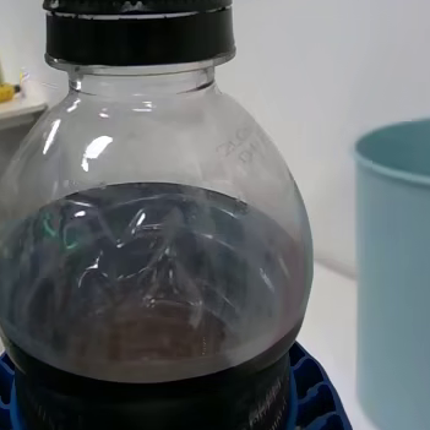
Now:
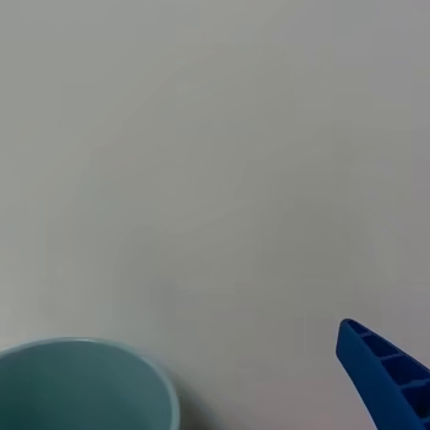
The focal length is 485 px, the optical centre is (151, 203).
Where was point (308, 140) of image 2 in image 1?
out of view
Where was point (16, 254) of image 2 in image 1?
[334, 80]
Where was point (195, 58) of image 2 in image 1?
out of view
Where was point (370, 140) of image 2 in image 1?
out of view
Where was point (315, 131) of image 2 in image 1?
out of view
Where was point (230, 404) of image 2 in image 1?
out of view
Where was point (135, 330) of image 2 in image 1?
out of view
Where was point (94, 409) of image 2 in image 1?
out of view
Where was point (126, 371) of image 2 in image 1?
out of view
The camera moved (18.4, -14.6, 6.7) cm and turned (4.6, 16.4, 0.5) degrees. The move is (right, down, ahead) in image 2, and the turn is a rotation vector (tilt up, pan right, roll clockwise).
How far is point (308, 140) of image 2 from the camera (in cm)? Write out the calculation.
Same point in image 1: out of view, so can't triangulate
Depth ≈ 23.3 cm
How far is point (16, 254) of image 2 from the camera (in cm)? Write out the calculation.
Same point in image 1: (334, 80)
Lens distortion: small
With the camera's turn undone = (334, 80) rotated by (-4.6, -16.4, -0.5) degrees = (185, 126)
Parallax in x = 185 - 16 = 169 px
Pixels from centre = 185 - 151 = 34 px
Depth = (focal length · move right - pixels from centre · move ahead) / parallax = (485 · 18.4 - 34 · 6.7) / 169 = (8924 - 227.8) / 169 = 8696.2 / 169 = 51.5 cm
